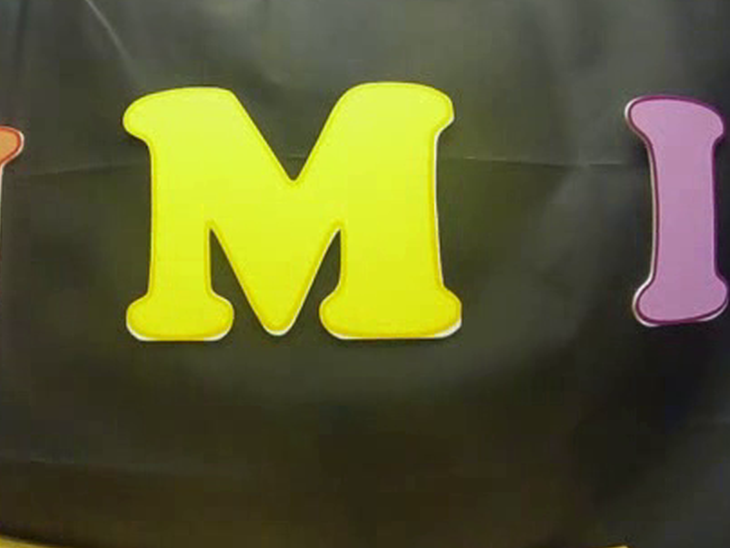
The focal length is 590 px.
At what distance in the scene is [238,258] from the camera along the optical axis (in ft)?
2.005

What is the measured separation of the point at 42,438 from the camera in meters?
0.591

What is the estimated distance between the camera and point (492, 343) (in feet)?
2.084

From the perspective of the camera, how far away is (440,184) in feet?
2.077

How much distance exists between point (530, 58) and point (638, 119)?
0.162 m

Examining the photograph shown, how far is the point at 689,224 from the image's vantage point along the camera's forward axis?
661mm

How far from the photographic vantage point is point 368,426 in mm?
627

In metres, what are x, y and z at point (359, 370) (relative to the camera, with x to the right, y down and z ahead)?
(-0.004, 0.118, 0.621)

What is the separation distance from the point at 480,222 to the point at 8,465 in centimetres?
66.7

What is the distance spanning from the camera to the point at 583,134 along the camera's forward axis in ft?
2.142

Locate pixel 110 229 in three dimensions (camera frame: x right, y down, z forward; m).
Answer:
(-0.285, -0.061, 0.607)

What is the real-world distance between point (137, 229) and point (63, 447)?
31.5cm

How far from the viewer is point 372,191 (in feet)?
2.049

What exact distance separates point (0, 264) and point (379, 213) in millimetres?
454

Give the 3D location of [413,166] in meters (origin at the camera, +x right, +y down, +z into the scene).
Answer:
(0.057, -0.134, 0.629)

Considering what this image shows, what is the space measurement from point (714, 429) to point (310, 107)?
716 mm

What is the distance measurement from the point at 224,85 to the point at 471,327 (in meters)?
0.418

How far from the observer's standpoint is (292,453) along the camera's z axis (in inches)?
24.64
